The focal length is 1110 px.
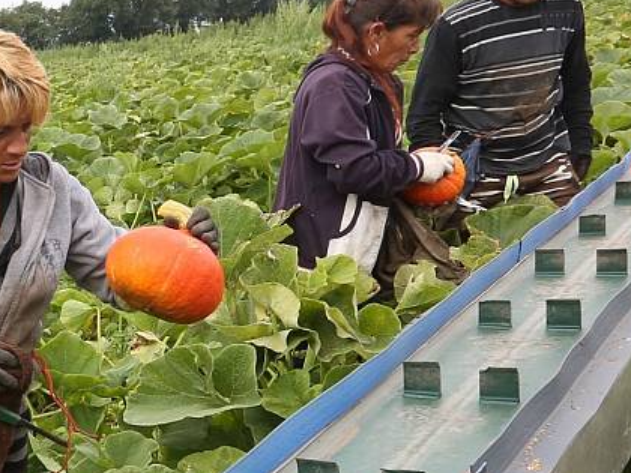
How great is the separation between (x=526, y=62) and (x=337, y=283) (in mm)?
1361

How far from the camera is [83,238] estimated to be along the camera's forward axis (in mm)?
2293

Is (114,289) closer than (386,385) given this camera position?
No

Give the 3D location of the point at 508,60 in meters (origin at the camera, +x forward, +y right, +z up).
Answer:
(3.69, 0.64, 0.58)

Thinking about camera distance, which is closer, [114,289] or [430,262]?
[114,289]

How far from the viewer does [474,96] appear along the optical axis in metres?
3.81

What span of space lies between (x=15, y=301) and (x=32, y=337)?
123 mm

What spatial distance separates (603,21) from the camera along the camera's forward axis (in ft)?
42.2

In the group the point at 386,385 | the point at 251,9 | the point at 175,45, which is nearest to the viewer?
the point at 386,385

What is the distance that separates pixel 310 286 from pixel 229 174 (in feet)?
9.14

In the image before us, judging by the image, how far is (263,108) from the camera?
6.36 meters

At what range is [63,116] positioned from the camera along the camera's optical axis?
8.83 metres

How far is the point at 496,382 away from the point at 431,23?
6.62 ft

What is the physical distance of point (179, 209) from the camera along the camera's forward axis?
92.3 inches

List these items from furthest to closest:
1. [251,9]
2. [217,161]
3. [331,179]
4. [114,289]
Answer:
[251,9] → [217,161] → [331,179] → [114,289]

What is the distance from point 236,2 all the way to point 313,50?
54819 mm

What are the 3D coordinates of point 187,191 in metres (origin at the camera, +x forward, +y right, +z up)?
(5.08, -0.59, 0.21)

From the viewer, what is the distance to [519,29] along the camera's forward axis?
3675 mm

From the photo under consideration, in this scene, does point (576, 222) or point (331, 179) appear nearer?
point (576, 222)

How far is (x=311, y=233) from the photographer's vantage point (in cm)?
336

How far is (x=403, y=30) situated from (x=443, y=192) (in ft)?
1.81

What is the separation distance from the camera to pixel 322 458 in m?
1.37

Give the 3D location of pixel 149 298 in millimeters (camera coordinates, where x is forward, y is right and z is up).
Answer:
(2126, -321, -119)
